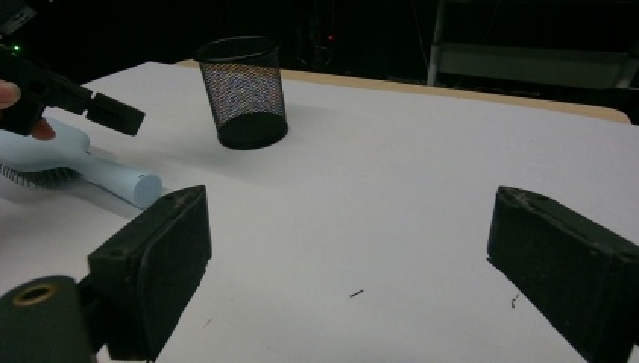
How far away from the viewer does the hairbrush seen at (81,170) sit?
30.3 centimetres.
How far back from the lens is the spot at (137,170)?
28.2 centimetres.
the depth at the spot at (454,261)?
22.2 centimetres.
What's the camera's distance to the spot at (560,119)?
37.0 centimetres.
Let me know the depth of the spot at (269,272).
22.5 centimetres.
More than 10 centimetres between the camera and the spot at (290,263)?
Yes.
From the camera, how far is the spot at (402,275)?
21.6 centimetres.
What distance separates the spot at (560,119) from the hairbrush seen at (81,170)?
50.1 centimetres.
